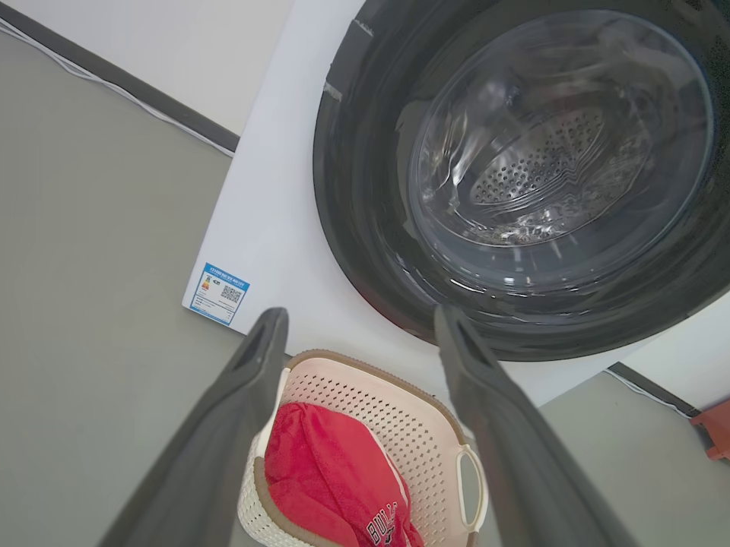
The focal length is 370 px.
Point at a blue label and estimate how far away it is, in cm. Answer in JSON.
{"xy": [218, 282], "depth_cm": 56.2}
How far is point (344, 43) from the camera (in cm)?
32.8
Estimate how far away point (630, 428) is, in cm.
104.8
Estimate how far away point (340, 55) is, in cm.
33.4
